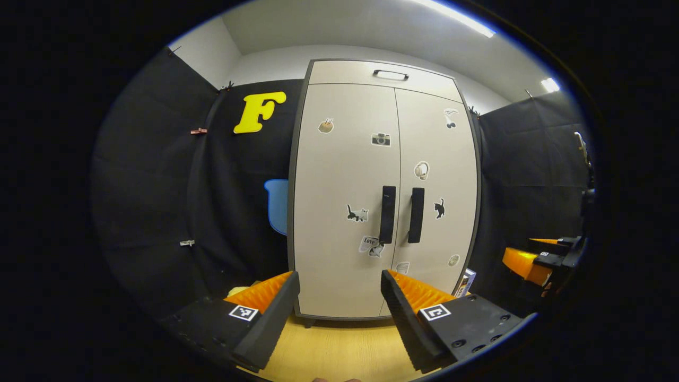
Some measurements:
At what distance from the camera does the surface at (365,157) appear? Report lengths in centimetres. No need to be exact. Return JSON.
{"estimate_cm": 40}
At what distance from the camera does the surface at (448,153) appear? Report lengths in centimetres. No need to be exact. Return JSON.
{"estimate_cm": 38}
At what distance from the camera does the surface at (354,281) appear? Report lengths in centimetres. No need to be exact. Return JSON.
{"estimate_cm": 40}
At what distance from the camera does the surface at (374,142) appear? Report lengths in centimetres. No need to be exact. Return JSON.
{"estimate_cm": 40}
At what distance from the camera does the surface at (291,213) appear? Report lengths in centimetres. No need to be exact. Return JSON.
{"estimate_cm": 40}
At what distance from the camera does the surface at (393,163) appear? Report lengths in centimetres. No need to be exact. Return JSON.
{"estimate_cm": 39}
